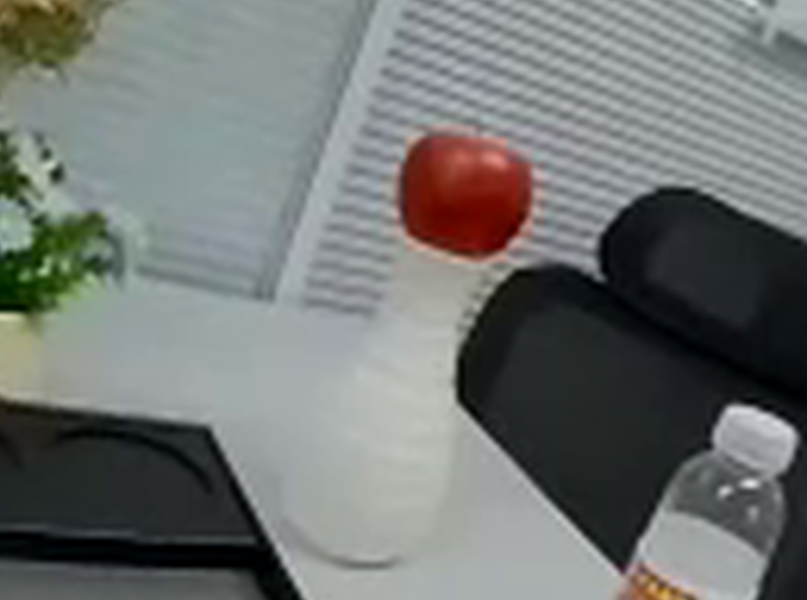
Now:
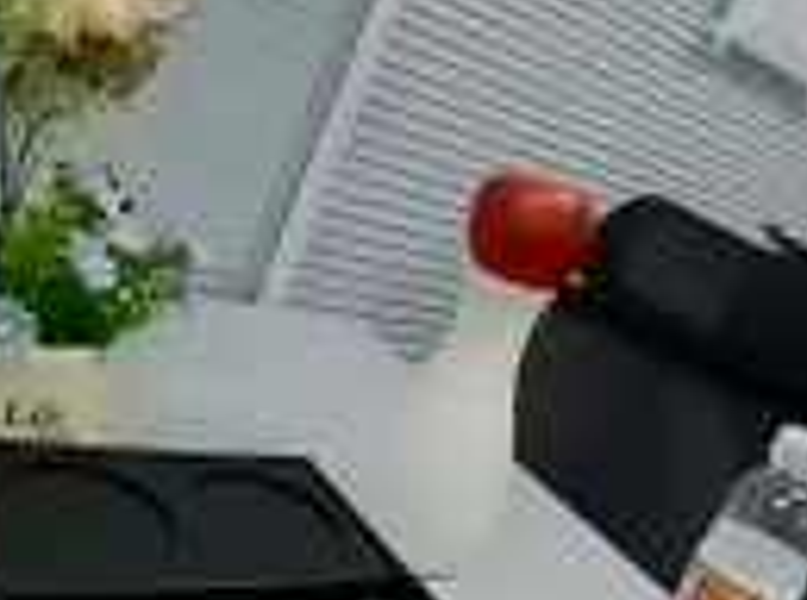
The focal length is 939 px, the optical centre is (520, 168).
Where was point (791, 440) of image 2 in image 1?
[738, 422]
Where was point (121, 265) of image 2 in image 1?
[41, 230]
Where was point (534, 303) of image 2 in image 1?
[478, 276]
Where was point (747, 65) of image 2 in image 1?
[803, 56]
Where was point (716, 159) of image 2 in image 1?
[773, 155]
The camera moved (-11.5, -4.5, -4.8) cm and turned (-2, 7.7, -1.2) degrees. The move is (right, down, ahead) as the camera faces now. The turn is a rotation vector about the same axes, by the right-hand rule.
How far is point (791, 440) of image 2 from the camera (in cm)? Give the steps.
Match in image 1: (738, 422)
Lens distortion: too large to triangulate
Depth by eye ~ 53.8 cm
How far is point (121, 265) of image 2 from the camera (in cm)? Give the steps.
Match in image 1: (41, 230)
Lens distortion: too large to triangulate
Depth by eye ~ 53.6 cm
